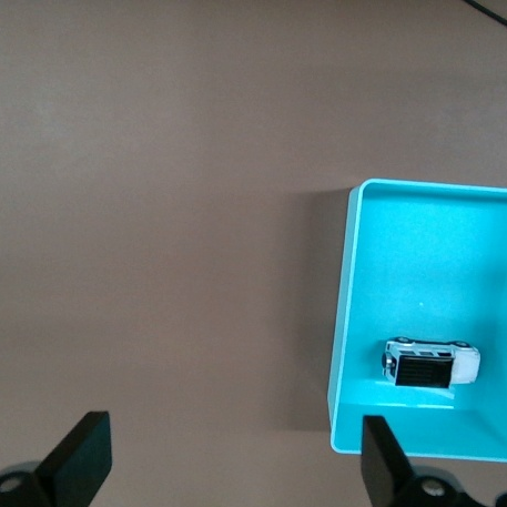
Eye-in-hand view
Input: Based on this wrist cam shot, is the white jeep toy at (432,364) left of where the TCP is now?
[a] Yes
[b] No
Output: [b] No
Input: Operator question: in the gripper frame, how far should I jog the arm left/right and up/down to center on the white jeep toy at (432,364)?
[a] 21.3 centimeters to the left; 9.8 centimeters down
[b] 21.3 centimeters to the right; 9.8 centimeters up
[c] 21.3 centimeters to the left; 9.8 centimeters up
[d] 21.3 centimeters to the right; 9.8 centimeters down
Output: [d] 21.3 centimeters to the right; 9.8 centimeters down
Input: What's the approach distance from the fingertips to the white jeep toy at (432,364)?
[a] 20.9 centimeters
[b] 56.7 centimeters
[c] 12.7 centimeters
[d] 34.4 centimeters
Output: [d] 34.4 centimeters
